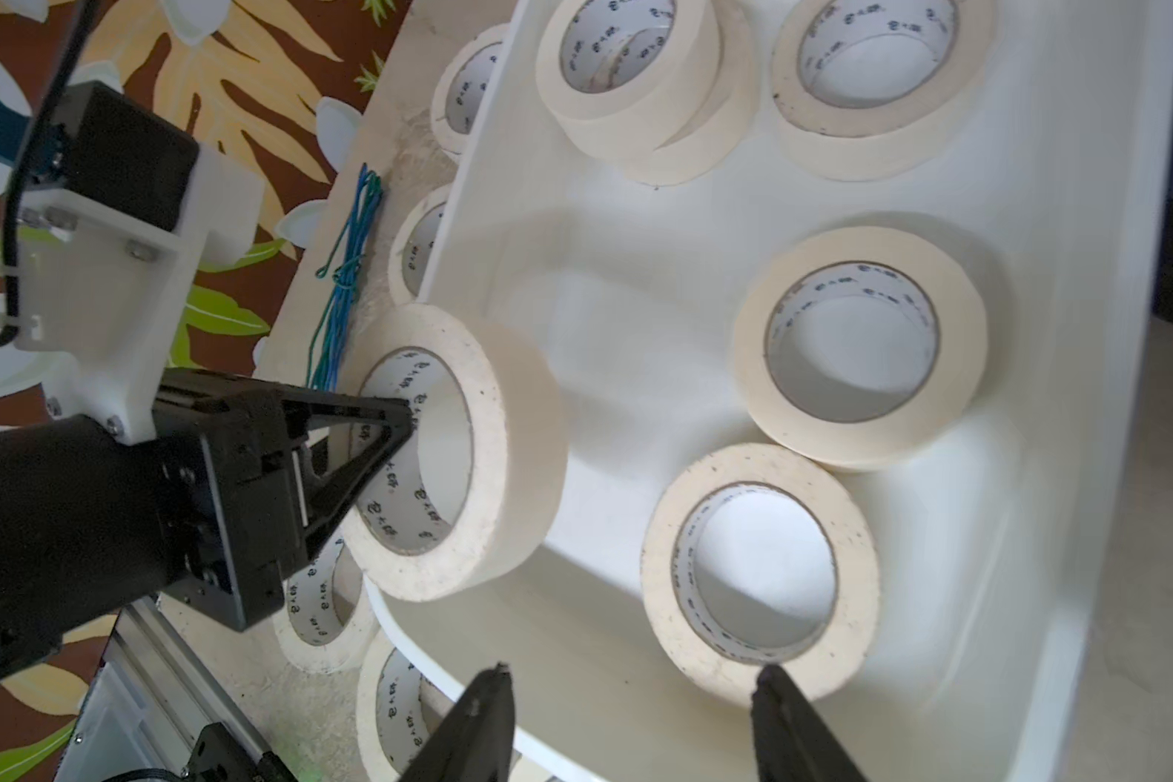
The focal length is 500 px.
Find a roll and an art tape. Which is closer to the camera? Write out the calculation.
Roll: pixel (927, 330), depth ≈ 25.3 cm
Art tape: pixel (626, 58), depth ≈ 35.7 cm
Comparison: 25.3 < 35.7
Closer to the camera: roll
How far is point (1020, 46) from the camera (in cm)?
27.6
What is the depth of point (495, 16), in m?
0.487
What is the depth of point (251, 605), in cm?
15.4
